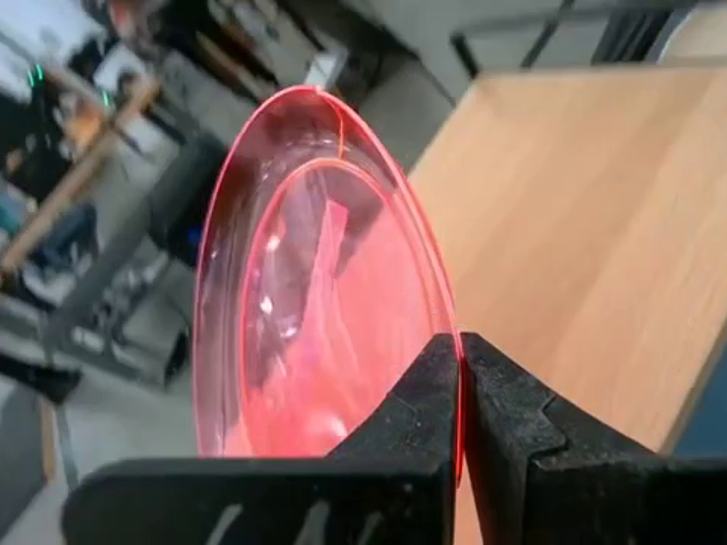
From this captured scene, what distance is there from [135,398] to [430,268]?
2.684m

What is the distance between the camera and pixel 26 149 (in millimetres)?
2152

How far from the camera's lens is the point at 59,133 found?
2.275 meters

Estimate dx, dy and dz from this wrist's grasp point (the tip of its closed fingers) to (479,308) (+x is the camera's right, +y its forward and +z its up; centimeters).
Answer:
(3.3, 11.7, 0.4)

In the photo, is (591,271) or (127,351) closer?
(591,271)

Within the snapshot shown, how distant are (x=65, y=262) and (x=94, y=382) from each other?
0.714 metres

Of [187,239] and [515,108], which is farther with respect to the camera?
[187,239]

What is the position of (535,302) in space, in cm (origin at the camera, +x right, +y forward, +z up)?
(7.4, 20.6, -1.3)

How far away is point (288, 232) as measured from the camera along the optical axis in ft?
0.626

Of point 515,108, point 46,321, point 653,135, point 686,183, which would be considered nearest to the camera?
point 686,183

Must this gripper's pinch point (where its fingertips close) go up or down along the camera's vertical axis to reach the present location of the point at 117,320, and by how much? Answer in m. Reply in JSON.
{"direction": "down", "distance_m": 0.220}

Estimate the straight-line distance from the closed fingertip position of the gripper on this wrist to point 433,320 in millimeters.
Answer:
32

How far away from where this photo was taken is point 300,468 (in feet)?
0.120

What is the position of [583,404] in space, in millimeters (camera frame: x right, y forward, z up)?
(80, 169, -48)

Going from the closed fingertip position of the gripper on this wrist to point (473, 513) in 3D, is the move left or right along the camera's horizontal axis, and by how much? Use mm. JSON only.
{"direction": "right", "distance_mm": 20}

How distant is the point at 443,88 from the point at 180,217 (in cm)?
140.8

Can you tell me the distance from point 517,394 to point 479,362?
1.5 cm

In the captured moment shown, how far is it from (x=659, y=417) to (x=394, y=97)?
2.795 m

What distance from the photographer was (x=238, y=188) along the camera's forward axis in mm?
207

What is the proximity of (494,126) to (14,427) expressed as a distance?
384.5 cm

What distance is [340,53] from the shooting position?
126.77 inches

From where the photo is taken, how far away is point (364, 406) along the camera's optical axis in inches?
5.95

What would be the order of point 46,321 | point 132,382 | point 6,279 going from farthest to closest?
point 132,382 > point 46,321 > point 6,279

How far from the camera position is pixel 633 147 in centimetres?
21.5

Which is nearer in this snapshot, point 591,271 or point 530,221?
point 591,271

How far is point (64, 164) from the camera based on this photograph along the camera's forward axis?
224.4cm

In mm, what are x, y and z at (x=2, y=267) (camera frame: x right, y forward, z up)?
(-1406, 2052, 20)
